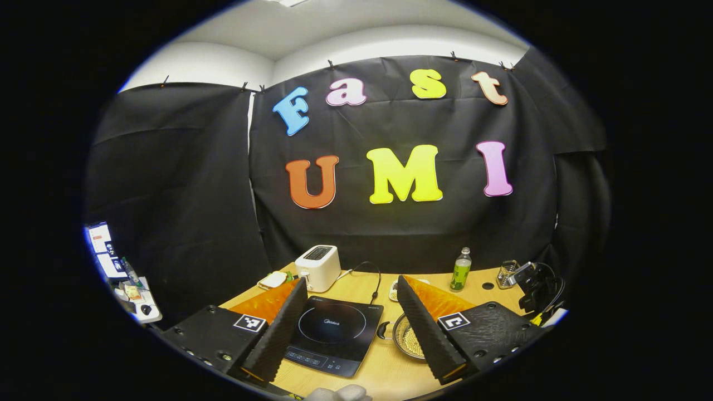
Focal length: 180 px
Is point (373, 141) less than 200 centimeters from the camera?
Yes.
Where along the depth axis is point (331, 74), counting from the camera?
83.1 centimeters.
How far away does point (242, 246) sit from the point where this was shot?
88.2 centimeters.
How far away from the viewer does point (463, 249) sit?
50.6 centimeters.
